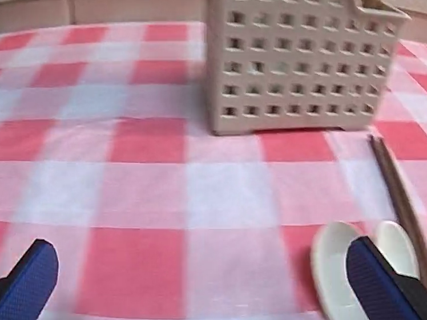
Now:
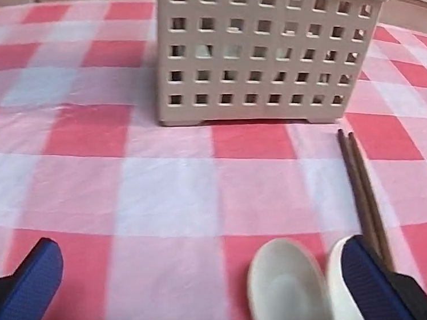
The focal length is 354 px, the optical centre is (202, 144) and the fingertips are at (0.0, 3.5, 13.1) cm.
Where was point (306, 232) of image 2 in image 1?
[351, 220]
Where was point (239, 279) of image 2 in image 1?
[300, 261]
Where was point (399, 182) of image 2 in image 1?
[425, 178]
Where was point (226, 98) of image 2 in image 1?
[273, 110]
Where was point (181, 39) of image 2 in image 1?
[237, 57]
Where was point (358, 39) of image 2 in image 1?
[384, 54]
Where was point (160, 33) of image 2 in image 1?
[214, 53]
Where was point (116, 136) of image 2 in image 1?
[175, 144]
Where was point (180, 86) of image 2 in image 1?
[234, 99]
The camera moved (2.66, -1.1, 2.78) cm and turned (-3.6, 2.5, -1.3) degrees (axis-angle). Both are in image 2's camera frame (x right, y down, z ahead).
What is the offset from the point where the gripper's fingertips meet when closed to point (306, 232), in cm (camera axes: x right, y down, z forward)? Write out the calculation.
Match in image 1: (351, 220)
Lens distortion: too large to triangulate
Estimated depth ~ 18.6 cm
Right of the camera ~ 5.8 cm
Down from the camera ~ 4.9 cm
Offset = (right, down, depth) - fingertips = (5.8, 4.9, 18.6) - (0.0, 3.5, 13.1) = (5.8, 1.4, 5.5) cm
Between the fingers? no
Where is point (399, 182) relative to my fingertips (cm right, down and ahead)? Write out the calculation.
Match in image 1: (425, 178)
Lens distortion: too large to triangulate
Estimated depth ~ 22.0 cm
Right of the camera ~ 13.8 cm
Down from the camera ~ 2.7 cm
Offset = (right, down, depth) - fingertips = (13.8, 2.7, 22.0) - (0.0, 3.5, 13.1) = (13.8, -0.8, 8.9) cm
Between the fingers? no
